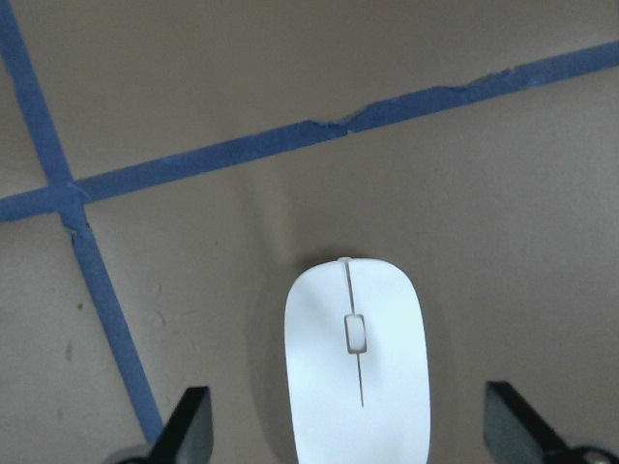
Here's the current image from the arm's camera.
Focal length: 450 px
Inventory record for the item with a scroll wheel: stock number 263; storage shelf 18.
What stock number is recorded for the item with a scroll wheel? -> Stock number 263.
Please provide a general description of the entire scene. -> The camera looks down on a plain beige-grey surface marked with two crossing lines of blue tape. A white computer mouse with a small scroll wheel lies near the lower centre. Dark gripper fingers are partly visible at the lower edge on either side.
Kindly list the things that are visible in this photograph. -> A white computer mouse, strips of blue tape, a plain surface and the dark fingers of a gripper are visible.
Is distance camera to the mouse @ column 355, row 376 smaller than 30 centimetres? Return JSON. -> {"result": true}
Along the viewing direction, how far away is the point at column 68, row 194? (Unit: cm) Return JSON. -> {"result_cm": 18.2}
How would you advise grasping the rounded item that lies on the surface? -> Grip it gently by its two long sides, without pressing on the wheel or buttons.
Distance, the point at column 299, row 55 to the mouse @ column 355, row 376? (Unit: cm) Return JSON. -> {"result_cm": 13.3}
